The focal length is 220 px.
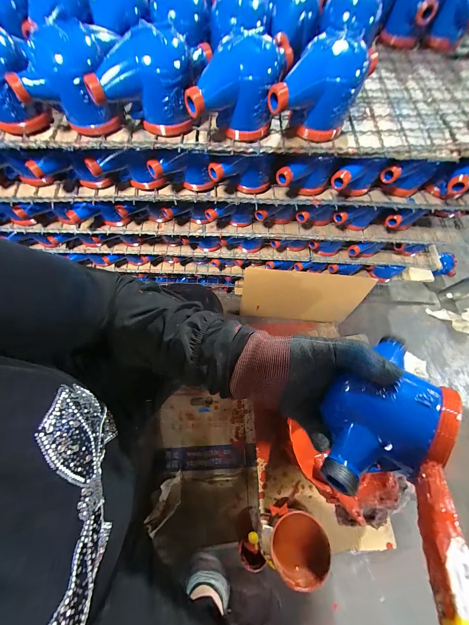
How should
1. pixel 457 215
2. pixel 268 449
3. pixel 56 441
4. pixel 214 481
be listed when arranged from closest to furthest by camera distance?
pixel 56 441 < pixel 268 449 < pixel 457 215 < pixel 214 481

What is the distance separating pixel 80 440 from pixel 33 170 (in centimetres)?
40.4

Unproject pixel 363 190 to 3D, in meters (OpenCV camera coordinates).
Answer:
(0.234, -0.222, 0.401)

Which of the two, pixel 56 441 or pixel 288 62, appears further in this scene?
pixel 288 62

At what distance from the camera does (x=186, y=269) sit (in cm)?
69.8

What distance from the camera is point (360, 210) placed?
1.457ft

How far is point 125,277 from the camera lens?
0.29 metres

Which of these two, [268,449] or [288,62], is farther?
[268,449]

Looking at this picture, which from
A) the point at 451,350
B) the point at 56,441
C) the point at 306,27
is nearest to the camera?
the point at 56,441

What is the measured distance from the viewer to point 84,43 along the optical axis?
25.0 centimetres

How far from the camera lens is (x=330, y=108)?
0.28 meters

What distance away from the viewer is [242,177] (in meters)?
0.38

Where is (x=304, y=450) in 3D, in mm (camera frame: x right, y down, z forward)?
(136, 269, 431)

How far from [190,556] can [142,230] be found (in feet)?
2.73

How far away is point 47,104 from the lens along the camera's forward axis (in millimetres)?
279

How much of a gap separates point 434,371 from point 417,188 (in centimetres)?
71.3

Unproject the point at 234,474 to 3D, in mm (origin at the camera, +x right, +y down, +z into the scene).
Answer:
(-1, 472, 643)

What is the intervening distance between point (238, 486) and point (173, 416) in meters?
0.28

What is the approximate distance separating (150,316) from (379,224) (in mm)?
551

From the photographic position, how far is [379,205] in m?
0.40

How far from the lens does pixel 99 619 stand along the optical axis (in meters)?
0.27

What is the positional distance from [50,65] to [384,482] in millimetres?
700

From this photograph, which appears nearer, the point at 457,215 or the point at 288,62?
the point at 288,62
